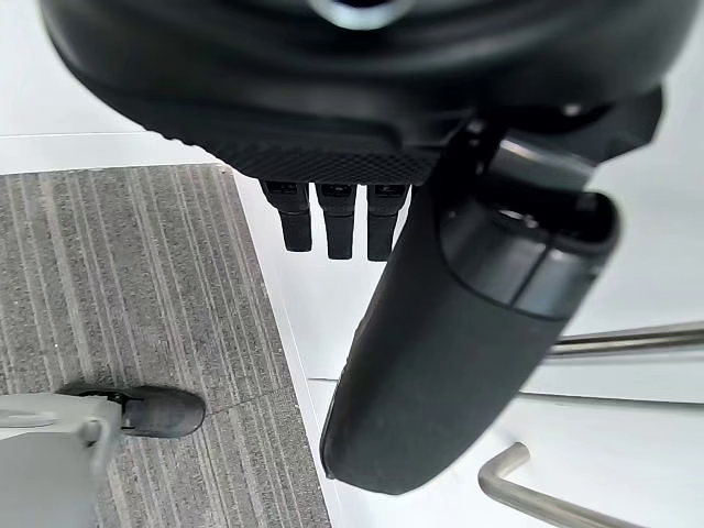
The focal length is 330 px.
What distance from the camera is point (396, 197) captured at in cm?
11.5

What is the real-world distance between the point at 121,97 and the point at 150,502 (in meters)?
0.62

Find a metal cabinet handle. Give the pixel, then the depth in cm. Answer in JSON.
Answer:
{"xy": [526, 493], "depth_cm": 14.5}

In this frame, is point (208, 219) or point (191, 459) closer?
point (191, 459)

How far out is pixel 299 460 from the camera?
569 mm

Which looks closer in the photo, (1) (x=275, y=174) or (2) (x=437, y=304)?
(2) (x=437, y=304)

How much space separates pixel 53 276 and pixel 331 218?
552 millimetres

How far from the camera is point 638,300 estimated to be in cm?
11.2

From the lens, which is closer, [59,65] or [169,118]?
[169,118]

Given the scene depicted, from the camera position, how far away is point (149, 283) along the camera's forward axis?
52.9 centimetres

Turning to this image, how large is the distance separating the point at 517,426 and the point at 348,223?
0.14 metres

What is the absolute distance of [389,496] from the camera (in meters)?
0.33

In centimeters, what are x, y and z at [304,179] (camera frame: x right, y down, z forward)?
(-1.7, -2.7, 8.8)

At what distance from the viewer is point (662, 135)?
97mm

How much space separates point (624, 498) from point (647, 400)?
0.05 metres

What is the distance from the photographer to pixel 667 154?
0.320 ft

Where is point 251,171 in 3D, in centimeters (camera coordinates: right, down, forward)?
(-2.9, -2.7, 8.2)

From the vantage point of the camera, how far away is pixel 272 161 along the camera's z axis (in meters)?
0.07
